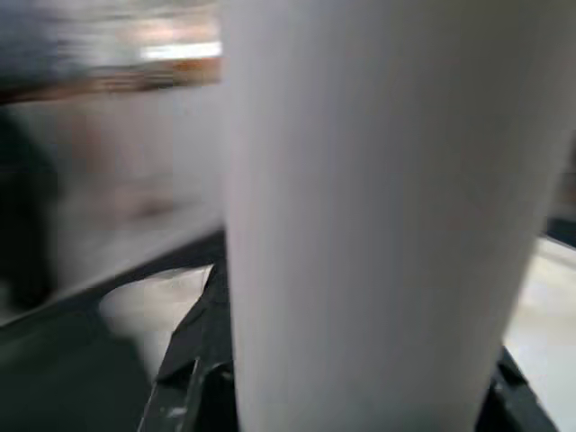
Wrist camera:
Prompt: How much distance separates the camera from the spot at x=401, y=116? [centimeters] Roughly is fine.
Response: about 4 cm

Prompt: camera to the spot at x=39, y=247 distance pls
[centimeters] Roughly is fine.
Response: about 73 cm

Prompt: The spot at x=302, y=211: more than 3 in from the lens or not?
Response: no

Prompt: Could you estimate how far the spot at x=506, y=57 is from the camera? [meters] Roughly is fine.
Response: about 0.04 m

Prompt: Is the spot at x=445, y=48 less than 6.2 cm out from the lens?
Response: yes

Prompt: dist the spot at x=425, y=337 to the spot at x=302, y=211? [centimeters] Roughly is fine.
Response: about 3 cm

